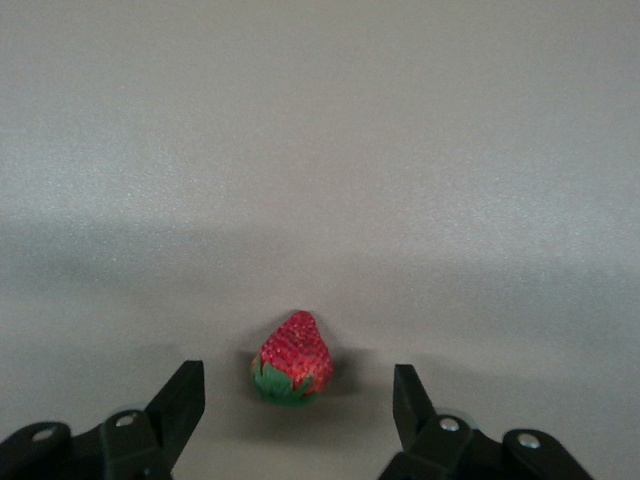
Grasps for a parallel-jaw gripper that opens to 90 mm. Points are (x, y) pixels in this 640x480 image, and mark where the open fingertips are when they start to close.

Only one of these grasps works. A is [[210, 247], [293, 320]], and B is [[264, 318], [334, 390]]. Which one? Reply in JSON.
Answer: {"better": "B", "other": "finger_hits_object"}

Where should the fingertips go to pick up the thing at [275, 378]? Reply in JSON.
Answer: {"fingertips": [[233, 340], [356, 375]]}

